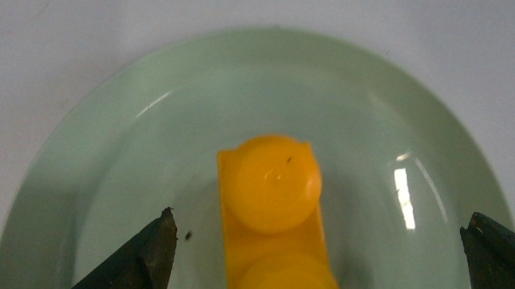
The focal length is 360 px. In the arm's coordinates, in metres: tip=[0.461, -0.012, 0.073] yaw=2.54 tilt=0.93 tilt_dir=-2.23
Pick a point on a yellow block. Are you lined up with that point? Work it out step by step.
Yellow block: at (277, 242)
Spot straight below the gripper: (318, 234)
Gap right in the image ≈ -0.012 m
Gap up in the image ≈ -0.003 m
Image right, in the arm's axes = (cos(yaw), sin(yaw)) = (cos(2.54), sin(2.54)) = (-0.824, 0.566)
Image up, in the arm's axes = (-sin(yaw), cos(yaw)) = (-0.566, -0.824)
Move = gap right × image right + gap up × image up = -0.012 × (-0.824, 0.566) + (-0.003) × (-0.566, -0.824) = (0.012, -0.004) m
Target = tip + move = (0.461, -0.012) + (0.012, -0.004) = (0.473, -0.016) m
Distance to move = √(0.012² + (-0.004)²) = 0.013 m
Lined up (within 0.02 m)? 0.013 < 0.02, so yes
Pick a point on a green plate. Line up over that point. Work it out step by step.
Green plate: at (130, 118)
Spot straight below the gripper: (318, 234)
Gap right in the image ≈ -0.069 m
Gap up in the image ≈ 0.052 m
Image right, in the arm's axes = (cos(yaw), sin(yaw)) = (cos(2.54), sin(2.54)) = (-0.824, 0.566)
Image up, in the arm's axes = (-sin(yaw), cos(yaw)) = (-0.566, -0.824)
Move = gap right × image right + gap up × image up = -0.069 × (-0.824, 0.566) + 0.052 × (-0.566, -0.824) = (0.027, -0.082) m
Target = tip + move = (0.461, -0.012) + (0.027, -0.082) = (0.488, -0.094) m
Distance to move = √(0.027² + (-0.082)²) = 0.086 m
Lined up already (within 0.02 m)? 0.086 ≥ 0.02, so no
